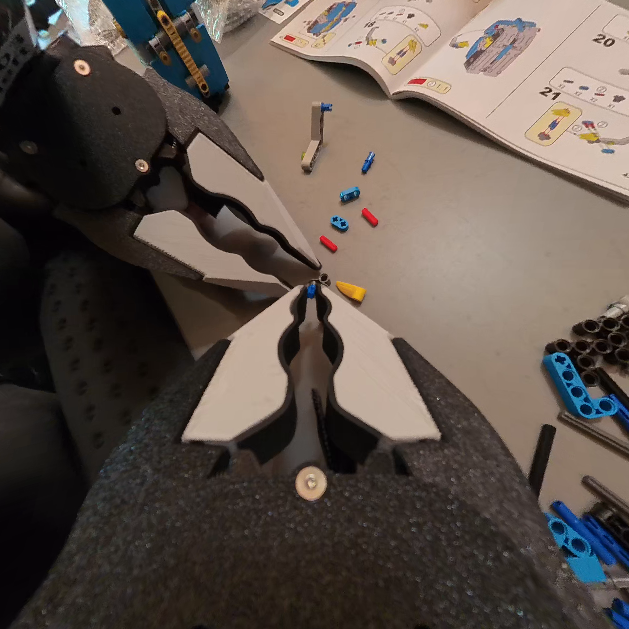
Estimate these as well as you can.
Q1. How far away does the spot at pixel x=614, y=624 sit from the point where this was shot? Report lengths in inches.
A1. 4.1

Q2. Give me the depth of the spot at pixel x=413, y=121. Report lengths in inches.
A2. 8.4

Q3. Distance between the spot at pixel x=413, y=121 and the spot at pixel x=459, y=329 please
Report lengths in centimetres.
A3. 17.4

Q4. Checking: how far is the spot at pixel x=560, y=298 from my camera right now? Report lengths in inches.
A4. 5.8

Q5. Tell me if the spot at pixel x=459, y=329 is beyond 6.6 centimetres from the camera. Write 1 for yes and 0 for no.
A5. 1

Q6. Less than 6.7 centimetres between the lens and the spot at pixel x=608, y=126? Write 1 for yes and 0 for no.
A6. 0

